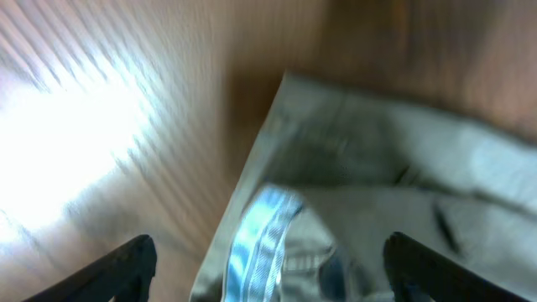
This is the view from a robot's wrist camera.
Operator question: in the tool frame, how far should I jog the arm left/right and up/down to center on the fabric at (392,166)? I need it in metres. Move 0.089 metres right and 0.025 metres down.
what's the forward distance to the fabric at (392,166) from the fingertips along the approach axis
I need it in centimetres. Roughly 10.3 centimetres.
